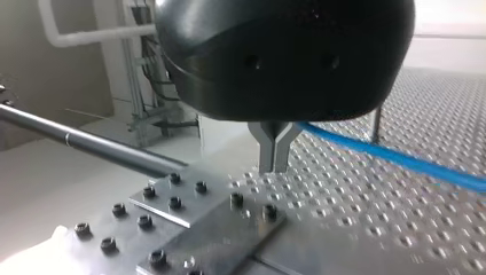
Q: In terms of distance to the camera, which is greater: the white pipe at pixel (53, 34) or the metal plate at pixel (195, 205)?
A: the white pipe
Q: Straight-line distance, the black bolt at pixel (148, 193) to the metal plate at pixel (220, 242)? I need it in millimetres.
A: 90 millimeters
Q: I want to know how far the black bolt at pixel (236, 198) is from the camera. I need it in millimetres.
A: 264 millimeters
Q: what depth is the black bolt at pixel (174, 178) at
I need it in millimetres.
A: 308 millimeters
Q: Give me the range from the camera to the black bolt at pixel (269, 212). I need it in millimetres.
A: 249 millimeters
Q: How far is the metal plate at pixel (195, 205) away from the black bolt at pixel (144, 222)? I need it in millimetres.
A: 42 millimeters
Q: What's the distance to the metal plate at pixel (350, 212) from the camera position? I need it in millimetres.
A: 265 millimeters
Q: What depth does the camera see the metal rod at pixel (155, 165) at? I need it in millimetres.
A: 415 millimeters
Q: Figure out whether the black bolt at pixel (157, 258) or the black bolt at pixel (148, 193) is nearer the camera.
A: the black bolt at pixel (157, 258)
